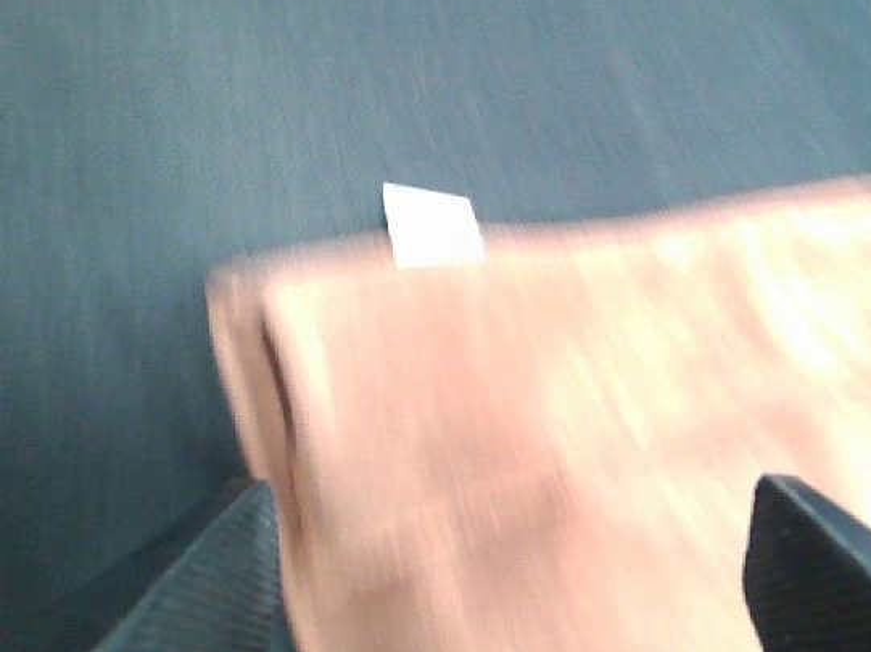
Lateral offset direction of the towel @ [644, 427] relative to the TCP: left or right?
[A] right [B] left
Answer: A
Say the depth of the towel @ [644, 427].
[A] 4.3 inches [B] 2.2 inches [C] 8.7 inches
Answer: C
